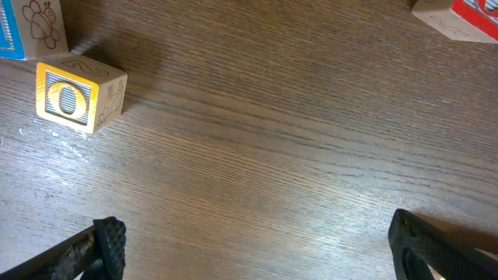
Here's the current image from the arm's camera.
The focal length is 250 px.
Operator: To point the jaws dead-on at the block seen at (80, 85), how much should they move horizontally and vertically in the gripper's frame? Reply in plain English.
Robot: You point straight at the block seen at (80, 85) after moving 83mm to the left and 42mm up.
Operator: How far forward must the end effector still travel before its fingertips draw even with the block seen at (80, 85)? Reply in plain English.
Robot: To be level with the block seen at (80, 85), the gripper must still advance 53mm.
